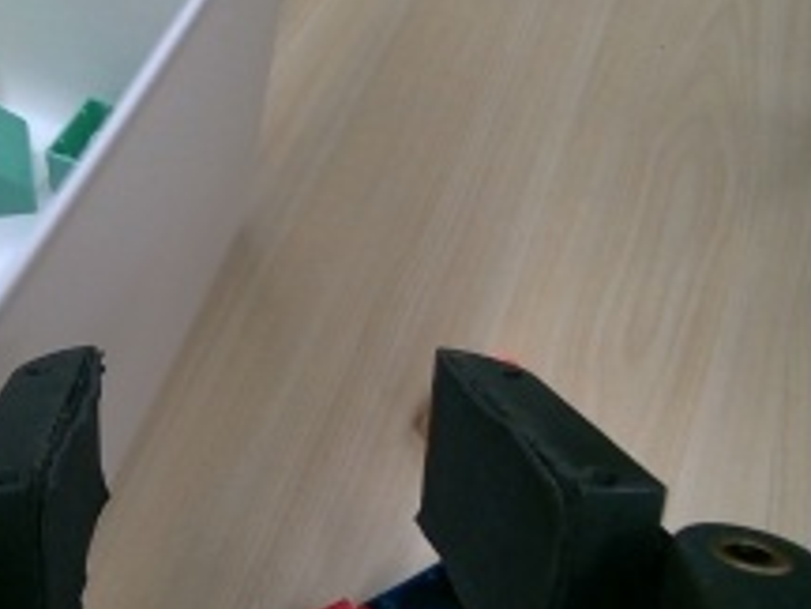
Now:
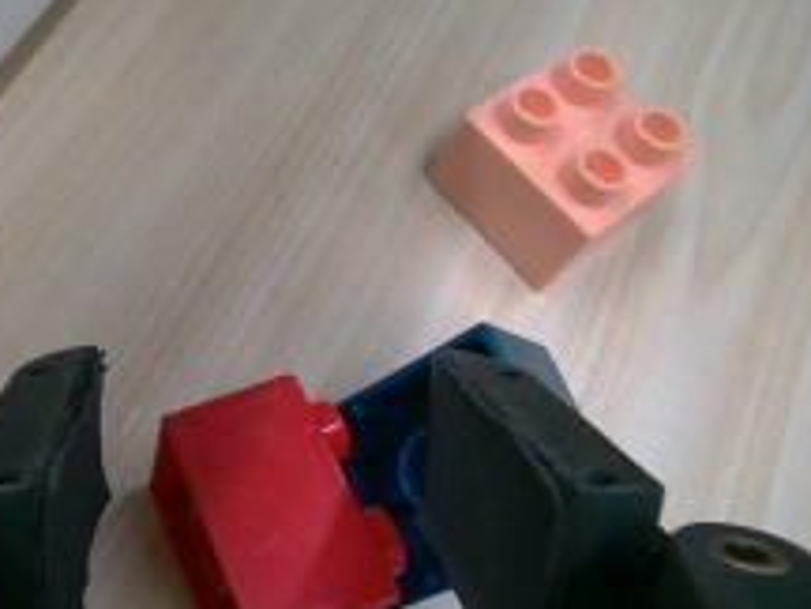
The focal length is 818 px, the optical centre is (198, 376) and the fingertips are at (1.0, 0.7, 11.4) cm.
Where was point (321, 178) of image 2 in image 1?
[349, 438]
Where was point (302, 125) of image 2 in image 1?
[334, 402]
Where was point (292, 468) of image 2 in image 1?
out of view
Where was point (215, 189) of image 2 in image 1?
[286, 454]
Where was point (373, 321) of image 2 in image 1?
[390, 533]
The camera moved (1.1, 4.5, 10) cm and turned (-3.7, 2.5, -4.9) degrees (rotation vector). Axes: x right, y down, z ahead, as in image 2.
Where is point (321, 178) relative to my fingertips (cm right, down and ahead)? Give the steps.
Match in image 1: (349, 438)
Lens distortion: small
Corrected for the turn = (349, 438) rotated by (3.7, -2.5, 4.9) degrees = (308, 396)
Shift in y = 396 − 178 = 218 px
Pixels from centre = 396 − 376 = 20 px
Depth = (focal length × move down − pixels from centre × move ahead) / shift = (818 × 4.5 − 20 × 10) / 218 = (3681 − 200) / 218 = 3481 / 218 = 16.0 cm
Right of the camera = (x − centre x) × depth / focal length = (321 − 198) × 16.0 / 818 = 2.4 cm
Down from the camera = (y − centre y) × depth / focal length = (178 − 376) × 16.0 / 818 = -3.9 cm
From the fingertips = (right, down, depth) − fingertips = (2.4, -3.9, 16.0) − (1.0, 0.7, 11.4) = (1.4, -4.6, 4.6) cm
Between the fingers? no
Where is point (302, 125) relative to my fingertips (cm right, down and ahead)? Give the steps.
Match in image 1: (334, 402)
Lens distortion: small
Corrected for the turn = (334, 402) rotated by (3.7, -2.5, 4.9) degrees = (297, 359)
Shift in y = 359 − 125 = 234 px
Pixels from centre = 359 − 376 = -17 px
Depth = (focal length × move down − pixels from centre × move ahead) / shift = (818 × 4.5 − (-17) × 10) / 234 = (3681 − (-170)) / 234 = 3851 / 234 = 16.5 cm
Right of the camera = (x − centre x) × depth / focal length = (302 − 198) × 16.5 / 818 = 2.1 cm
Down from the camera = (y − centre y) × depth / focal length = (125 − 376) × 16.5 / 818 = -5.1 cm
From the fingertips = (right, down, depth) − fingertips = (2.1, -5.1, 16.5) − (1.0, 0.7, 11.4) = (1.1, -5.8, 5.1) cm
Between the fingers? no
